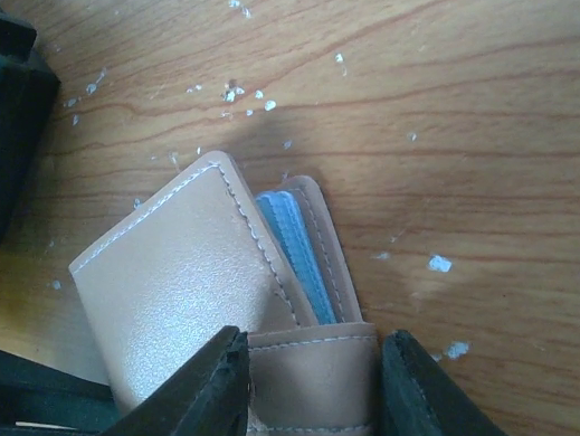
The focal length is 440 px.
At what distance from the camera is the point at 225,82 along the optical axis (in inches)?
5.20

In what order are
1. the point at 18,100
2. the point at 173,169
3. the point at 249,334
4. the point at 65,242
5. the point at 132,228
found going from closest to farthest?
the point at 249,334
the point at 132,228
the point at 173,169
the point at 18,100
the point at 65,242

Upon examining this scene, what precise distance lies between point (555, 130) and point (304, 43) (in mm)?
66

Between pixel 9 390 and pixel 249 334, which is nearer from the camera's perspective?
pixel 249 334

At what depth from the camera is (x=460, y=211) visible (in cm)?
8.9

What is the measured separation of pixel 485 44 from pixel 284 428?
9.0cm

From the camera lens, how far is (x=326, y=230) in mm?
106

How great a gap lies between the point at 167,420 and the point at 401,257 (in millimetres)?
59

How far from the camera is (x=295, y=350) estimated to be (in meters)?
0.091

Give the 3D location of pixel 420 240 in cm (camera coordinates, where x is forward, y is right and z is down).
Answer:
(9.4, 2.9, 0.5)

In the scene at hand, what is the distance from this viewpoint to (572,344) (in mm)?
77

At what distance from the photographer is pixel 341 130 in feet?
0.350

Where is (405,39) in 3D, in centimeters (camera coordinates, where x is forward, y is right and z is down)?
(9.6, 2.6, -4.1)

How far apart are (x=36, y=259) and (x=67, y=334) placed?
0.043 metres

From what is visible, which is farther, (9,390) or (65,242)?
(65,242)

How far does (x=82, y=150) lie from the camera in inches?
7.25

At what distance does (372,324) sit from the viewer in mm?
93

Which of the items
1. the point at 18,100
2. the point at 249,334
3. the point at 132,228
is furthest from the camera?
the point at 18,100

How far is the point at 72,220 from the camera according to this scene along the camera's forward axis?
18.8cm

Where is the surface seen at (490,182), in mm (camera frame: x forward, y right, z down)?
(85, 40, -7)

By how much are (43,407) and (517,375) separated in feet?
0.417

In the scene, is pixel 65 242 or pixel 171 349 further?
pixel 65 242
